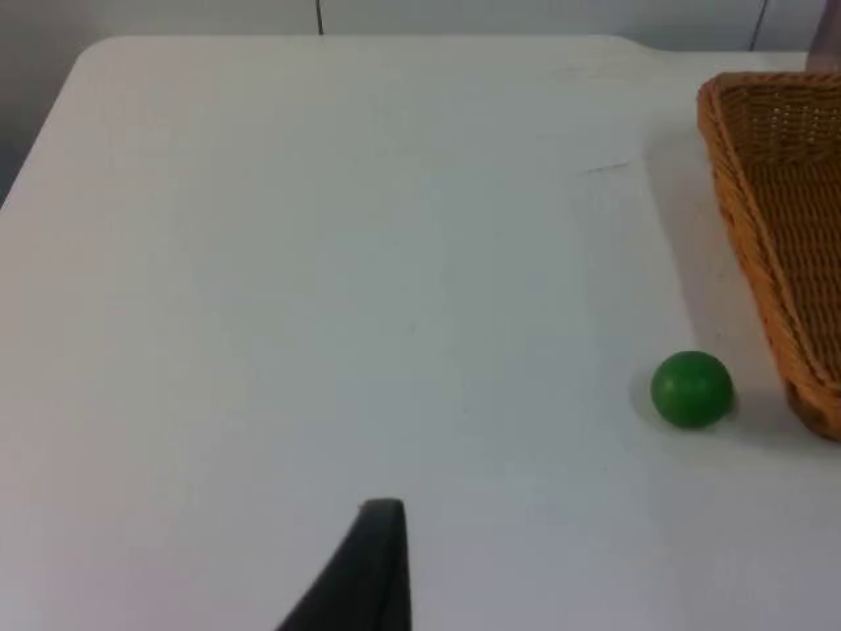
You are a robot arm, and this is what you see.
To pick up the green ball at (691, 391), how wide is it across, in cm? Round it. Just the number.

4

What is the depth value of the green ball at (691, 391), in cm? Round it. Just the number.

44

